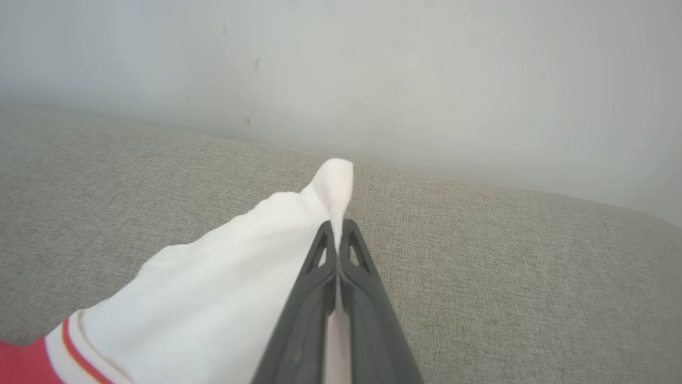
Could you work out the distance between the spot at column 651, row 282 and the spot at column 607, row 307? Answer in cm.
About 5.8 cm, straight-line.
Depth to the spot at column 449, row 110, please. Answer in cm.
The depth is 36.8 cm.
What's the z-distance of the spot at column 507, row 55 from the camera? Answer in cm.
Estimated at 31.4 cm.
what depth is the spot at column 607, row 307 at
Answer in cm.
17.2 cm from the camera.
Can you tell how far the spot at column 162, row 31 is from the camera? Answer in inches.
Approximately 14.5 in.
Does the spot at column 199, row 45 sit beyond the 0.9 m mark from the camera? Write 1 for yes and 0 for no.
0
